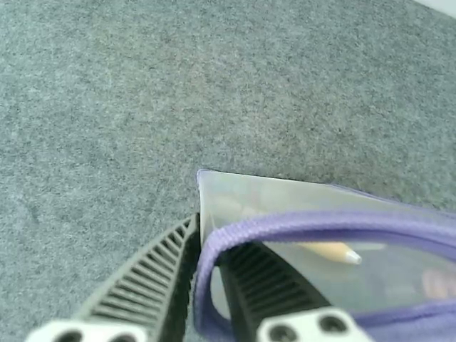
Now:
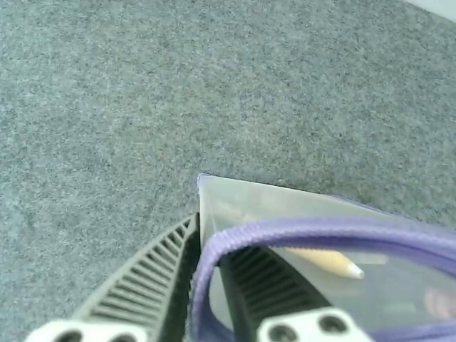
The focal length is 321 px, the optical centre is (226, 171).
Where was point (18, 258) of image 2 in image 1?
[23, 250]
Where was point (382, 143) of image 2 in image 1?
[381, 138]
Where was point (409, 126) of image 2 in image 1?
[408, 121]
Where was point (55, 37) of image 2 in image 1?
[58, 33]
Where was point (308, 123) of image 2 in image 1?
[308, 118]
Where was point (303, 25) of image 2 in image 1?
[303, 20]
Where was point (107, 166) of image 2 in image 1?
[109, 160]
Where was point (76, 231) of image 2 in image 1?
[79, 224]
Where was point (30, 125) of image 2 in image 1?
[34, 119]
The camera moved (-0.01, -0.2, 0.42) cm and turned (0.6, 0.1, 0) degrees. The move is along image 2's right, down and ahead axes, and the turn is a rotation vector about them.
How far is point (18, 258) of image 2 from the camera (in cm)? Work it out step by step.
Match in image 1: (23, 250)
Lens distortion: small
Corrected for the turn = (23, 250) rotated by (-0.6, -0.1, 0) degrees = (22, 254)
Parallax in x = 22 - 18 = 4 px, too small to triangulate
Depth ≈ 25.7 cm
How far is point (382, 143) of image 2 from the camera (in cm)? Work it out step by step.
Match in image 1: (381, 138)
Lens distortion: small
Corrected for the turn = (381, 138) rotated by (-0.6, -0.1, 0) degrees = (380, 141)
Parallax in x = 380 - 382 = -2 px, too small to triangulate
Depth ≈ 33.1 cm
